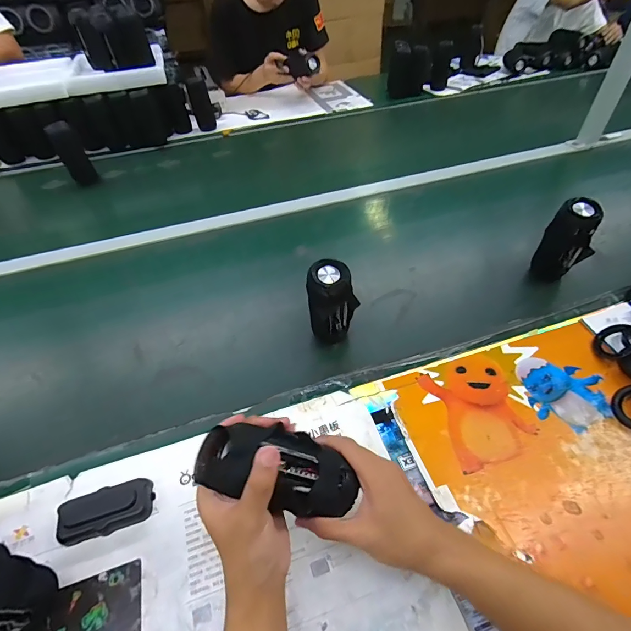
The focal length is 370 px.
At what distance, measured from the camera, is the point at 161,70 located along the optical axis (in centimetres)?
114.8

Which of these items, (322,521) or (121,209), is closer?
(322,521)

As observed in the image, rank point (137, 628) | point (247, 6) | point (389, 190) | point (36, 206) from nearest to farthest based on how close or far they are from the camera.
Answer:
point (137, 628) < point (389, 190) < point (36, 206) < point (247, 6)

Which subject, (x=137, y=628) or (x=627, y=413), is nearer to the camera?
(x=137, y=628)

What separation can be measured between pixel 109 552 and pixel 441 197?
0.921 m

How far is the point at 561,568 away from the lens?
0.405 metres

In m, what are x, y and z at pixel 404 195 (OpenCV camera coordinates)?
(0.217, -0.293, 0.898)

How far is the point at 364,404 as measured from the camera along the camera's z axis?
540 mm

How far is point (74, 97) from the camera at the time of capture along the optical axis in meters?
1.120

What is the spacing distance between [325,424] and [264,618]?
0.241 m

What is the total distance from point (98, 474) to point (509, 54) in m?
2.213

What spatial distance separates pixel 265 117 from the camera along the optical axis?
1341 millimetres

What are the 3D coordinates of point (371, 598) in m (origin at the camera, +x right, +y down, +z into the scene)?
(0.060, 0.303, 0.394)

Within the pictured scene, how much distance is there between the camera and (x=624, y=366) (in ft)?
1.790

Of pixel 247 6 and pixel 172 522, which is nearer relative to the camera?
pixel 172 522

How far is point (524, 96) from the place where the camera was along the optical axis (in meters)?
1.342

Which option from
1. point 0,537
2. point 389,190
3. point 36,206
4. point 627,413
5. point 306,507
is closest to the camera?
point 306,507

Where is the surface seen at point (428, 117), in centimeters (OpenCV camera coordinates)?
(42.9, -75.0, 139.4)

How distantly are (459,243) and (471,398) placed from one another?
1.345 feet

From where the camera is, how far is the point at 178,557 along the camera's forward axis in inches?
16.76

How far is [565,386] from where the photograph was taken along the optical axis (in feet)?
1.781

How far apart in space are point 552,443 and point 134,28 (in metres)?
1.499

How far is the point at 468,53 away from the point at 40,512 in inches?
84.66
